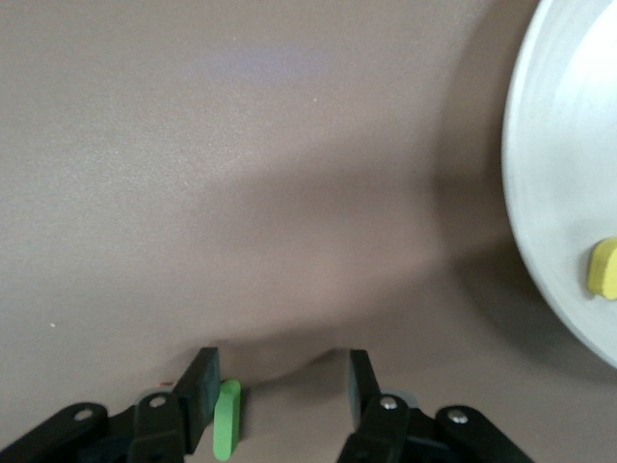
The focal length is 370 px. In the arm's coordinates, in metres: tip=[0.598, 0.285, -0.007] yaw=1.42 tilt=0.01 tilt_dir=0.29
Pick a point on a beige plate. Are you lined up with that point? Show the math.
Beige plate: pixel (560, 193)
Spot straight below the gripper: (286, 368)
Gap right in the image ≈ 0.110 m
Gap up in the image ≈ 0.075 m
Image right, in the arm's axes = (cos(yaw), sin(yaw)) = (cos(1.42), sin(1.42)) = (0.150, 0.989)
Image up, in the arm's axes = (-sin(yaw), cos(yaw)) = (-0.989, 0.150)
Move = gap right × image right + gap up × image up = 0.110 × (0.150, 0.989) + 0.075 × (-0.989, 0.150) = (-0.058, 0.120) m
Target = tip + move = (0.598, 0.285) + (-0.058, 0.120) = (0.540, 0.405) m
Length of the move = √((-0.058)² + 0.120²) = 0.133 m
Lined up (within 0.02 m)? 0.133 ≥ 0.02, so no
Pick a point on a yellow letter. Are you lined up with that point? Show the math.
Yellow letter: pixel (603, 267)
Spot straight below the gripper: (286, 368)
Gap right in the image ≈ 0.126 m
Gap up in the image ≈ 0.047 m
Image right, in the arm's axes = (cos(yaw), sin(yaw)) = (cos(1.42), sin(1.42)) = (0.150, 0.989)
Image up, in the arm's axes = (-sin(yaw), cos(yaw)) = (-0.989, 0.150)
Move = gap right × image right + gap up × image up = 0.126 × (0.150, 0.989) + 0.047 × (-0.989, 0.150) = (-0.028, 0.132) m
Target = tip + move = (0.598, 0.285) + (-0.028, 0.132) = (0.570, 0.417) m
Length of the move = √((-0.028)² + 0.132²) = 0.135 m
Lined up (within 0.02 m)? 0.135 ≥ 0.02, so no
